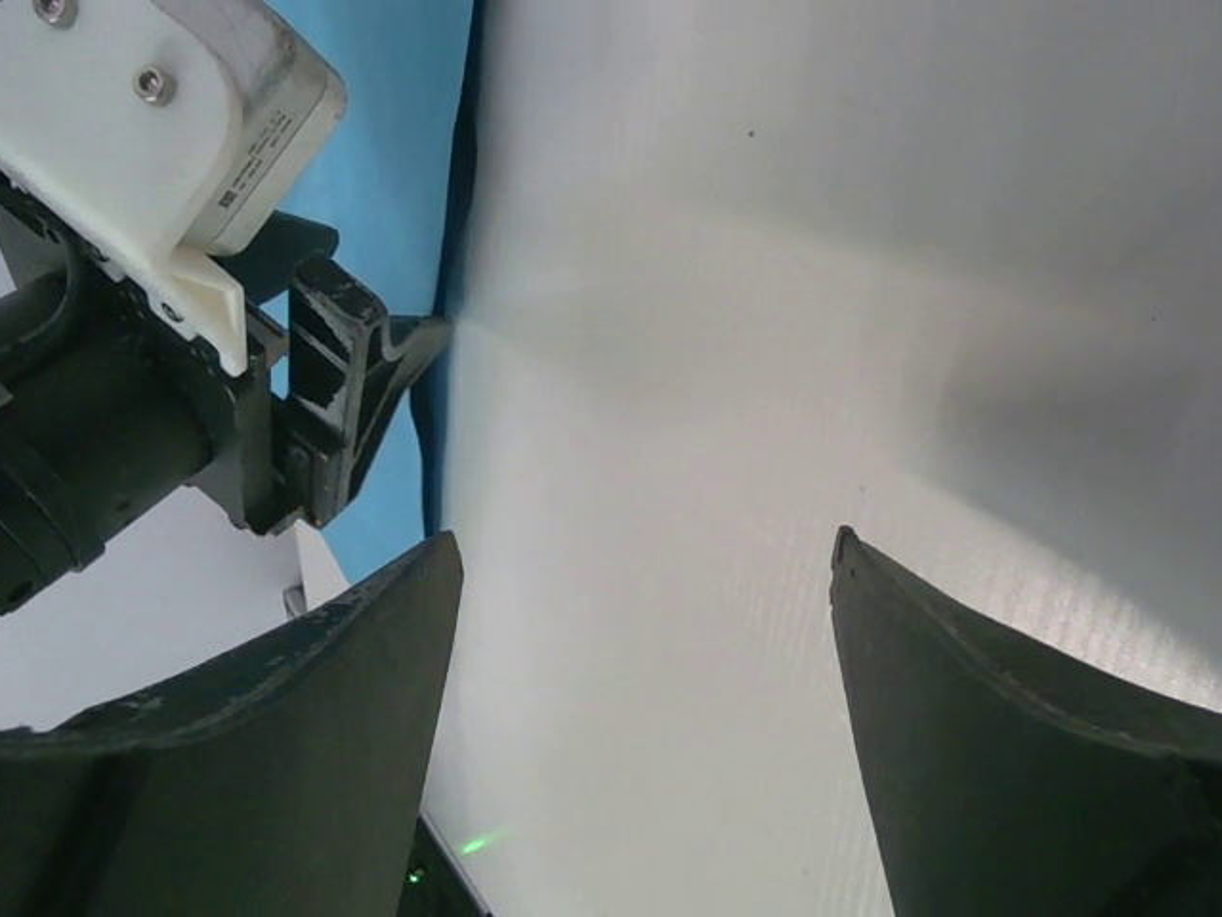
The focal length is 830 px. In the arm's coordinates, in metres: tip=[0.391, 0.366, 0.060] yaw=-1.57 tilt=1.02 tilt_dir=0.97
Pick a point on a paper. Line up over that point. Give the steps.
Paper: at (400, 117)
Going straight down, the gripper lands at: (837, 481)
Error right in the image ≈ -0.206 m
Error up in the image ≈ 0.073 m
Image right, in the arm's axes = (cos(yaw), sin(yaw)) = (cos(-1.57), sin(-1.57)) = (0.001, -1.000)
Image up, in the arm's axes = (-sin(yaw), cos(yaw)) = (1.000, 0.001)
Move = error right × image right + error up × image up = -0.206 × (0.001, -1.000) + 0.073 × (1.000, 0.001) = (0.073, 0.206) m
New position = tip + move = (0.391, 0.366) + (0.073, 0.206) = (0.464, 0.572) m
Distance to move = √(0.073² + 0.206²) = 0.219 m
Lined up before the move (within 0.02 m)? 0.219 ≥ 0.02, so no
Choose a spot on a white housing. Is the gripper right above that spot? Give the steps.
White housing: at (104, 88)
Going straight down, the gripper lands at: (837, 481)
Error right in the image ≈ -0.065 m
Error up in the image ≈ 0.077 m
Image right, in the arm's axes = (cos(yaw), sin(yaw)) = (cos(-1.57), sin(-1.57)) = (0.001, -1.000)
Image up, in the arm's axes = (-sin(yaw), cos(yaw)) = (1.000, 0.001)
Move = error right × image right + error up × image up = -0.065 × (0.001, -1.000) + 0.077 × (1.000, 0.001) = (0.077, 0.065) m
New position = tip + move = (0.391, 0.366) + (0.077, 0.065) = (0.468, 0.431) m
Distance to move = √(0.077² + 0.065²) = 0.101 m
Lined up (within 0.02 m)? 0.101 ≥ 0.02, so no
